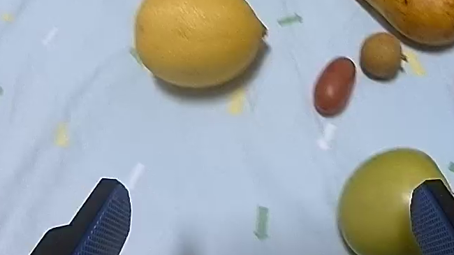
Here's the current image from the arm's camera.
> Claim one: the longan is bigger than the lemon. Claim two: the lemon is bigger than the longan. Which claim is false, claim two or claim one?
claim one
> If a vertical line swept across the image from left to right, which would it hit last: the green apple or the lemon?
the green apple
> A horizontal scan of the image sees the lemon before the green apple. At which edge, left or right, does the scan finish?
right
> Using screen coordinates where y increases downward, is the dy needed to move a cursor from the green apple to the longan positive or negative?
negative
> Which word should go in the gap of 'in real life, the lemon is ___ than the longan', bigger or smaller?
bigger
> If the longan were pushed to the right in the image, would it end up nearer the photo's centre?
no
